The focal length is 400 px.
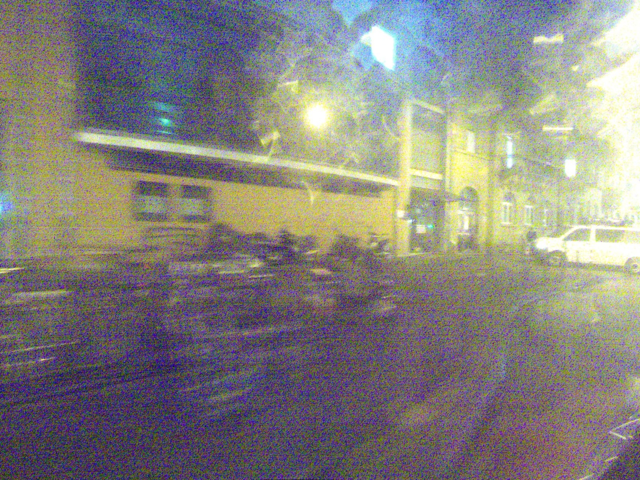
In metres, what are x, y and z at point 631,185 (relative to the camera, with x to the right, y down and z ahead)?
(34.29, -5.84, 45.31)

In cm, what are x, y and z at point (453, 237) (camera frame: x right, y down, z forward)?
(686, -15, 2083)

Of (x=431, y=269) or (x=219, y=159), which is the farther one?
(x=431, y=269)

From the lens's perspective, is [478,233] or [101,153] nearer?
[101,153]

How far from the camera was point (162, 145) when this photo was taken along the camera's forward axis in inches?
401

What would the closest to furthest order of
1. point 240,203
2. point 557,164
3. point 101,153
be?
point 101,153
point 240,203
point 557,164

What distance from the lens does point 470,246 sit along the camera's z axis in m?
22.9

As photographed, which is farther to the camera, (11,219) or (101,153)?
(101,153)

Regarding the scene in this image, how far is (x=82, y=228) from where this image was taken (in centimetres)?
958

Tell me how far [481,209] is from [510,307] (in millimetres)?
16178

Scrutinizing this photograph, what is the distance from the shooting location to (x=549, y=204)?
1185 inches

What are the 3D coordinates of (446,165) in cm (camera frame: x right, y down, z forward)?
(643, -365, 2053)

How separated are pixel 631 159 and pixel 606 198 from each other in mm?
10019

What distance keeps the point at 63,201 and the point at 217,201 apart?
160 inches

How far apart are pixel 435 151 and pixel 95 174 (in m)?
15.8

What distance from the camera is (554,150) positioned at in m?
29.9

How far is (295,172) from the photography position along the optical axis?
14.0 meters

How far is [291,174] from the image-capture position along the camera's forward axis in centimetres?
1379

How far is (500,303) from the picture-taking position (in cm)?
833

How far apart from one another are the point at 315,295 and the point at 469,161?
57.9 ft

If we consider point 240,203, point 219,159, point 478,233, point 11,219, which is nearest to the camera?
point 11,219

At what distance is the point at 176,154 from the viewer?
10.9 metres

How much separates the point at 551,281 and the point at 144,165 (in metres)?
12.2
